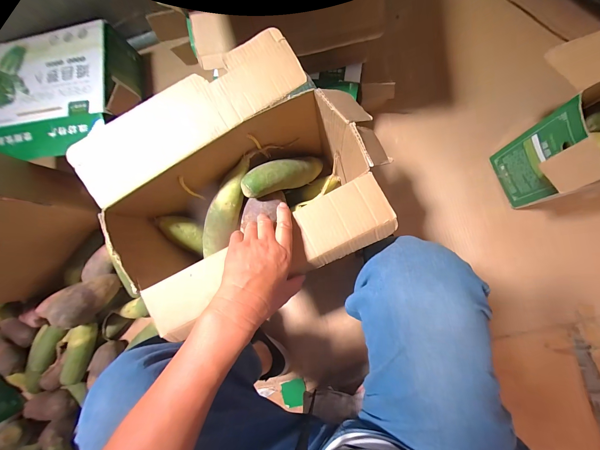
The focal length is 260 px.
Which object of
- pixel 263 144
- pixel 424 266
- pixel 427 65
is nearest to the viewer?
pixel 424 266

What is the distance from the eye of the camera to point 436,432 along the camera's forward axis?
262 millimetres

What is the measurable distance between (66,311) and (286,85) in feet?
2.30

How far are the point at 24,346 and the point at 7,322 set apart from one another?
80 millimetres

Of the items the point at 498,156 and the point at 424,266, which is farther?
the point at 498,156

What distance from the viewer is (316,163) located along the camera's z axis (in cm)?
53.2

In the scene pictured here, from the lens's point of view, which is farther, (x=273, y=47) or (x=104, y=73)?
(x=104, y=73)

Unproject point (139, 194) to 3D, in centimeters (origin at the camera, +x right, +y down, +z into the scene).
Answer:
(-24.0, -4.5, 38.7)

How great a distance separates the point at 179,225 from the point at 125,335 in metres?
0.51

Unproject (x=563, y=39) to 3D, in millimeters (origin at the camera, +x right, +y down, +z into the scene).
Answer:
(647, -457, 635)

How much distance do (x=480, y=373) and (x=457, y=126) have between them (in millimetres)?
640

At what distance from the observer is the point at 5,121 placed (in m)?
0.70

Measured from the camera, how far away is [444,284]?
0.722 feet

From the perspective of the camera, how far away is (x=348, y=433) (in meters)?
0.35

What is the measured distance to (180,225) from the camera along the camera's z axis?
0.48 m

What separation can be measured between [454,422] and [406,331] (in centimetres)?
11.2

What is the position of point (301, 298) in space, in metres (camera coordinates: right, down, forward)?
(0.005, 0.197, 0.692)

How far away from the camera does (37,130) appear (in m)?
0.69

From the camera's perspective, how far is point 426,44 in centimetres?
67.1

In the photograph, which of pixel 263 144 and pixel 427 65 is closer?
pixel 263 144

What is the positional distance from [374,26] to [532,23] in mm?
409

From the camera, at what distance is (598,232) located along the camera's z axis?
62.3 cm

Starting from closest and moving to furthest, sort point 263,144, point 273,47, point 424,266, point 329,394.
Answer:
point 424,266
point 273,47
point 263,144
point 329,394
